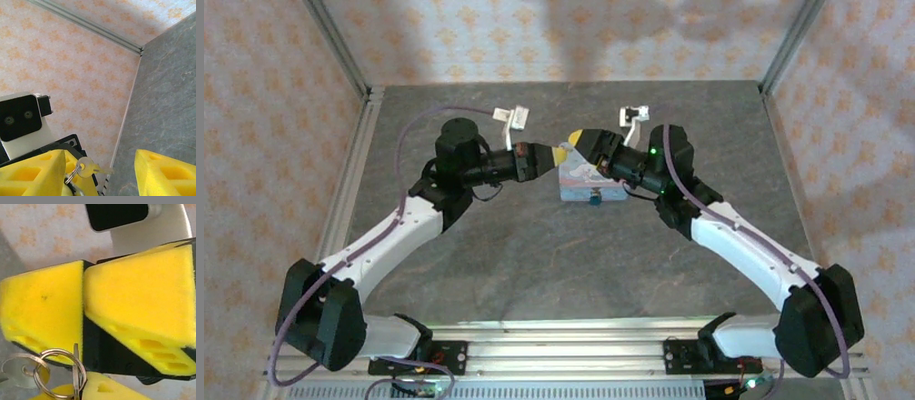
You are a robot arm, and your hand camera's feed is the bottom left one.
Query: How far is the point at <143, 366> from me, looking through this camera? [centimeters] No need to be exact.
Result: About 16 centimeters from the camera.
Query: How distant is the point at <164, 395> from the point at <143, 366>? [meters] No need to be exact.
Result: It's about 0.70 meters.
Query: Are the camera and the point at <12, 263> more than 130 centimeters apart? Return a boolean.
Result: False
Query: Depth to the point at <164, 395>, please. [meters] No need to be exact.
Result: 0.81 meters or so.
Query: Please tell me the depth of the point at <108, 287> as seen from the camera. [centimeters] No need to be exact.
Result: 9 centimeters.
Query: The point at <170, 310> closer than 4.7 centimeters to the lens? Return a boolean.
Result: False
